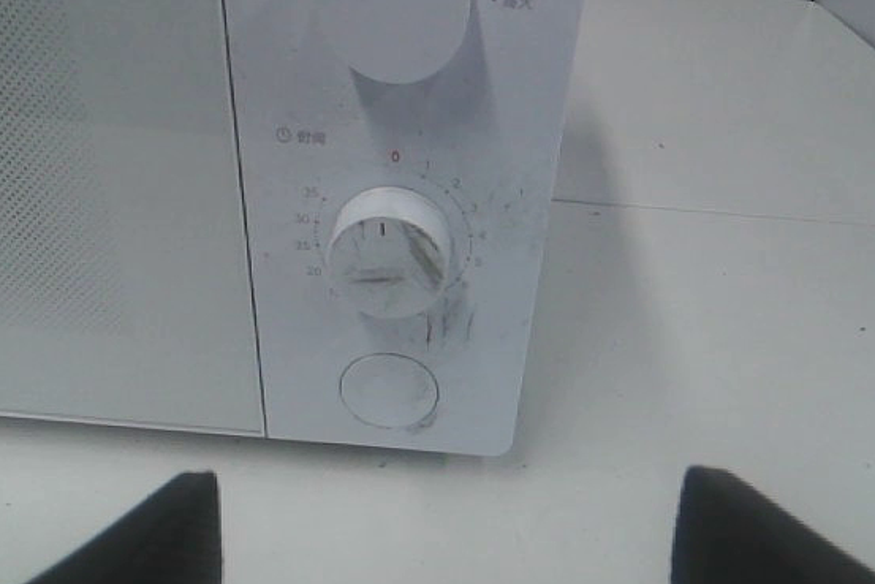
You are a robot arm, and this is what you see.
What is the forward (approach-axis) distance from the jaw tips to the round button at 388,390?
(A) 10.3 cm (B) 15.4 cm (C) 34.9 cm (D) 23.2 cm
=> (B)
